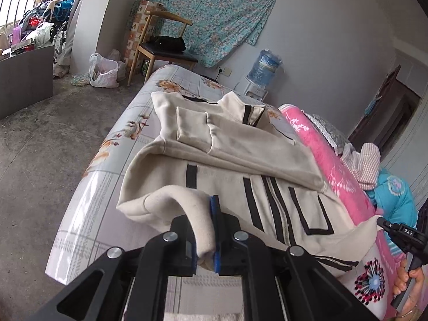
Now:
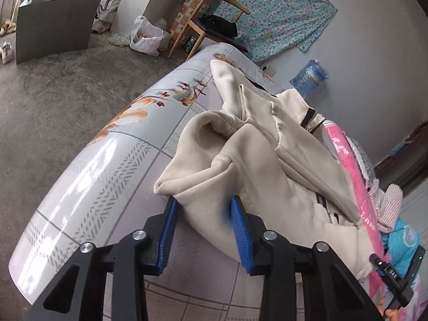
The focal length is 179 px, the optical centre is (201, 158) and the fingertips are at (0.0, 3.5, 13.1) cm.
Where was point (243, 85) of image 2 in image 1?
[179, 107]
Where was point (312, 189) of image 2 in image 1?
[256, 173]
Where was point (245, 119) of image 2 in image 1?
[178, 137]
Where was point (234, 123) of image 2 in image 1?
[166, 144]
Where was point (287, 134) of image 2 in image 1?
[222, 135]
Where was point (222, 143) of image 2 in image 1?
[164, 160]
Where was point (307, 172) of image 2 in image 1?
[244, 161]
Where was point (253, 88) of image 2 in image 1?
[191, 104]
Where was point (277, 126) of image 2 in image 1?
[211, 132]
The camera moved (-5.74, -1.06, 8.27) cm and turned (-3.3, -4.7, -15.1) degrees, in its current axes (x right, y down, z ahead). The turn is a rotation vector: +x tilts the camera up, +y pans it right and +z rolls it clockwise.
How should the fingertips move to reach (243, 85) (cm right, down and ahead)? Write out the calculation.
In image 1: (179, 107)
Lens distortion: too large to triangulate
Depth ~ 28.4 cm
Right of the camera ~ 7.3 cm
Down from the camera ~ -12.7 cm
From the fingertips = (right, down, depth) - fingertips = (7.3, -12.7, 28.4) - (0.0, 3.5, 13.1) = (7.3, -16.2, 15.3) cm
Between the fingers? no
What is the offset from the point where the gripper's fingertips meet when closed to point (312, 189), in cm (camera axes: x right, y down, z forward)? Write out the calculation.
In image 1: (256, 173)
Lens distortion: too large to triangulate
Depth ~ 25.0 cm
Right of the camera ~ 18.2 cm
Down from the camera ~ 5.0 cm
From the fingertips = (right, down, depth) - fingertips = (18.2, 5.0, 25.0) - (0.0, 3.5, 13.1) = (18.2, 1.5, 11.9) cm
Between the fingers? no
